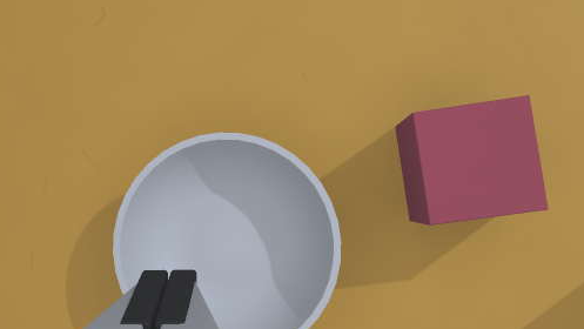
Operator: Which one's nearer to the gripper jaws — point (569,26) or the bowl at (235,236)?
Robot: Pretty sure it's the bowl.
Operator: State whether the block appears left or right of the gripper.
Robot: Easy: right.
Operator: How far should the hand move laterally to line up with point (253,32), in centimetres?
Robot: Approximately 2.4 cm right.
